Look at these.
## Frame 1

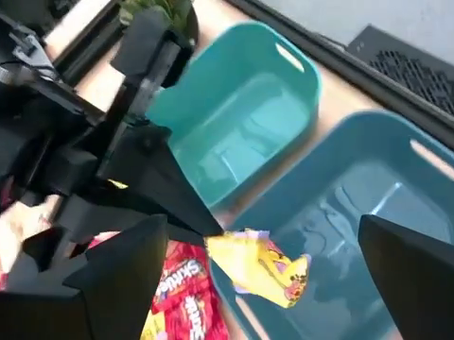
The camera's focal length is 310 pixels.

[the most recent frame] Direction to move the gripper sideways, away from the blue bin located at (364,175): left.
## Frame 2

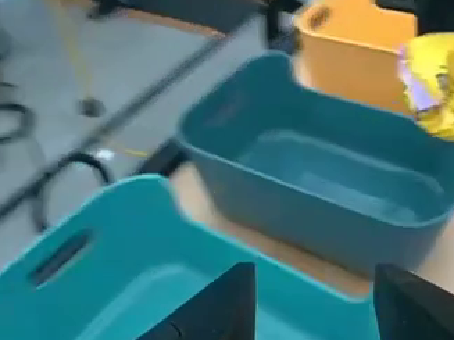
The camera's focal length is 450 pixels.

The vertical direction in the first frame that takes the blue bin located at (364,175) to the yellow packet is down.
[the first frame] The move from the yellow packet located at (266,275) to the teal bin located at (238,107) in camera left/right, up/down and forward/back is 14 mm left, 138 mm up and 234 mm forward.
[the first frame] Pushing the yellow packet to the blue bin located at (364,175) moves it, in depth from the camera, farther
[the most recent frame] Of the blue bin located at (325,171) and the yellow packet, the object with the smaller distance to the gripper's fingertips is the yellow packet.
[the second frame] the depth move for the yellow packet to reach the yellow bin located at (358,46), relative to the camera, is farther
